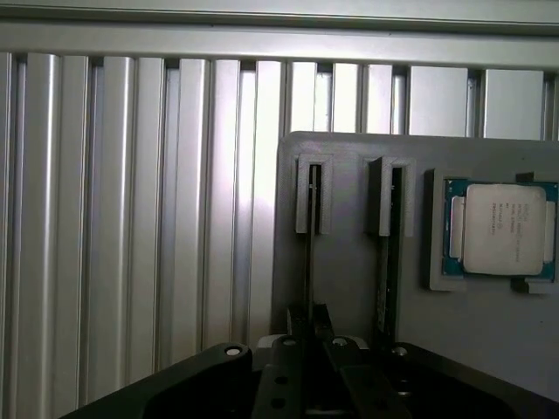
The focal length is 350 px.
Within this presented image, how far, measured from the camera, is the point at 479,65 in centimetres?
17.8

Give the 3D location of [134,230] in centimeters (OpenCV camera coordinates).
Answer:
(-7.5, 0.9, 17.9)

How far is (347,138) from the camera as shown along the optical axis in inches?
6.78

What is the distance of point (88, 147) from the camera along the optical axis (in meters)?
0.18

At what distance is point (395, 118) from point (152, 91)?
0.421 ft

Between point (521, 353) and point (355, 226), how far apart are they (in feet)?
0.35

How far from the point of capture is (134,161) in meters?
0.18

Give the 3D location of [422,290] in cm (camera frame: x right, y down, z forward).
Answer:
(7.2, 3.9, 17.2)

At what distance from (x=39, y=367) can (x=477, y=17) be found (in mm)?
294

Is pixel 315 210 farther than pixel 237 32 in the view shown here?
No

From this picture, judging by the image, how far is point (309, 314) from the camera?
0.14 m

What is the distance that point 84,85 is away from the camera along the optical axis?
179 mm

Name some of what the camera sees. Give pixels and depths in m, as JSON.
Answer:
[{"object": "processor", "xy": [503, 228], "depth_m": 0.157}]

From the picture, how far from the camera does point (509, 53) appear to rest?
0.585 ft

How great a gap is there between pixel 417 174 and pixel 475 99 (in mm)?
55

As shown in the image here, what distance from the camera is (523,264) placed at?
0.517 ft

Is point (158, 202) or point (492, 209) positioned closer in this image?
point (492, 209)
